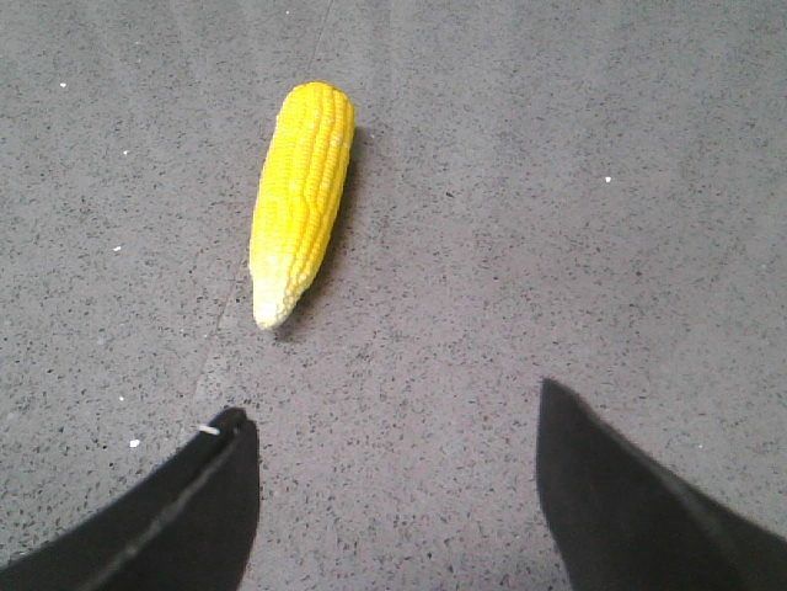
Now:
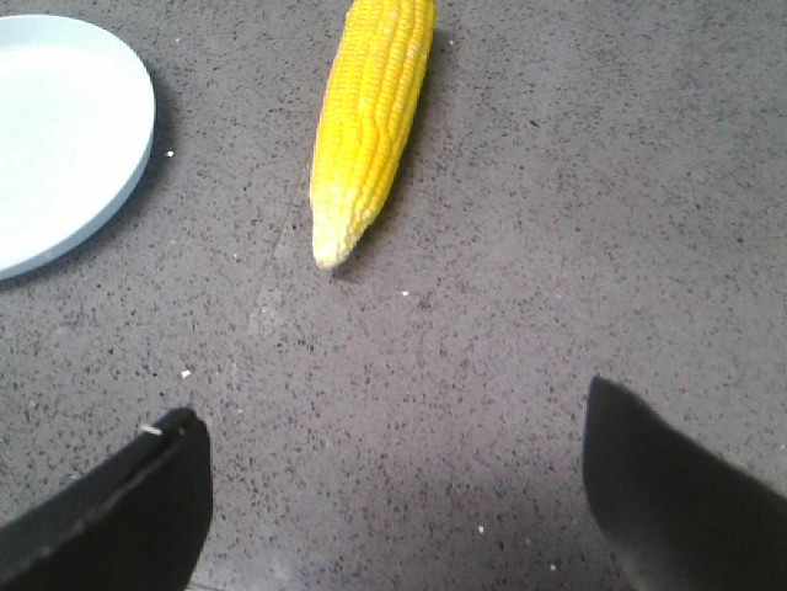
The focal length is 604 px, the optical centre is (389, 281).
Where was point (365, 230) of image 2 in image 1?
[303, 293]
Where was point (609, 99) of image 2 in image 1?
[512, 170]
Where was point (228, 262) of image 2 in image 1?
[175, 337]
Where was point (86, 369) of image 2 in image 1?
[36, 449]
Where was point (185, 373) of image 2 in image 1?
[134, 442]
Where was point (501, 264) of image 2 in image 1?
[430, 313]
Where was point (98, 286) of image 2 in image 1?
[50, 371]
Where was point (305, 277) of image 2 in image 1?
[249, 343]
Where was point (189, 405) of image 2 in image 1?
[139, 472]
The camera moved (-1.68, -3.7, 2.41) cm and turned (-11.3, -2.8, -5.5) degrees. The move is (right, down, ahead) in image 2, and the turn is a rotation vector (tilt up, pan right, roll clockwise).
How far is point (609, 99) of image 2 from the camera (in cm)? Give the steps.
In image 1: (512, 170)
Lens distortion: small
Without the rotation = (512, 170) rotated by (11.3, 2.8, 5.5) degrees = (568, 53)
Shift in y = 53 - 99 = -46 px
Pixels from centre = 53 - 281 = -228 px
Depth = (focal length * move down - pixels from centre * move ahead) / shift = (604 * (-3.7) - (-228) * 2.41) / (-46) = (-2234.8 - (-549.48)) / (-46) = -1685.32 / (-46) = 36.6 cm
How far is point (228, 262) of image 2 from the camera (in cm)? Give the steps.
In image 1: (175, 337)
Lens distortion: small
Without the rotation = (175, 337) rotated by (11.3, 2.8, 5.5) degrees = (208, 199)
Shift in y = 199 - 262 = -63 px
Pixels from centre = 199 - 281 = -82 px
Depth = (focal length * move down - pixels from centre * move ahead) / shift = (604 * (-3.7) - (-82) * 2.41) / (-63) = (-2234.8 - (-197.62)) / (-63) = -2037.18 / (-63) = 32.3 cm
